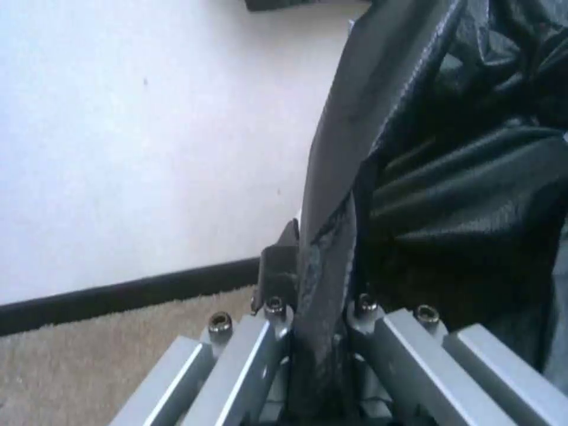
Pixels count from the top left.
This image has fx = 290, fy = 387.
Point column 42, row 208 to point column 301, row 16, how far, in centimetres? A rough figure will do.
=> The distance is about 44 centimetres.
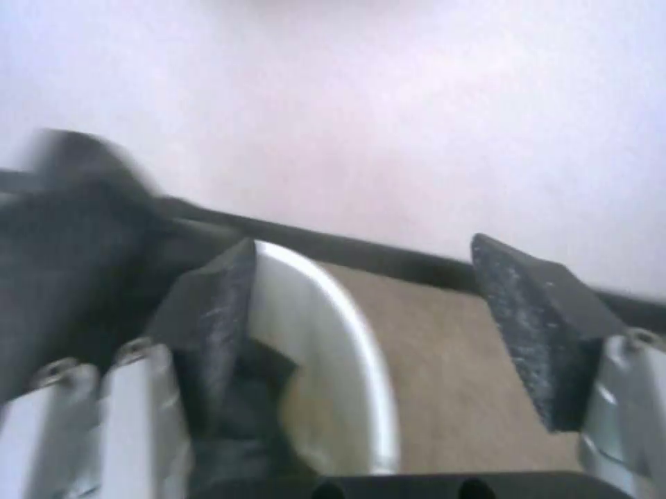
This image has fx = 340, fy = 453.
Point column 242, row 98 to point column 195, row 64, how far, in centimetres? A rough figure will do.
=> The distance is about 7 centimetres.
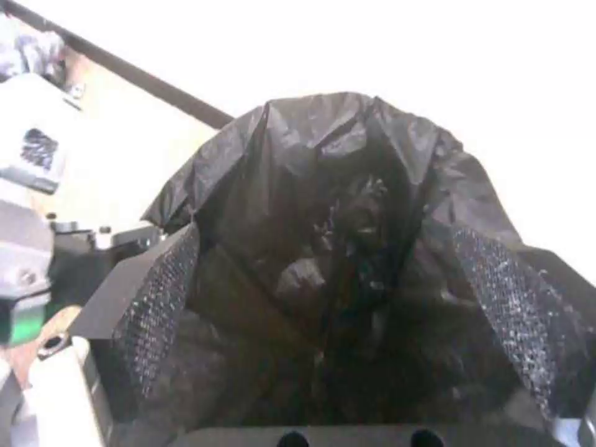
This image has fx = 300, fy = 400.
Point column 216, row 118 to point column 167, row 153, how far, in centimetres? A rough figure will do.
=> The distance is about 14 centimetres.
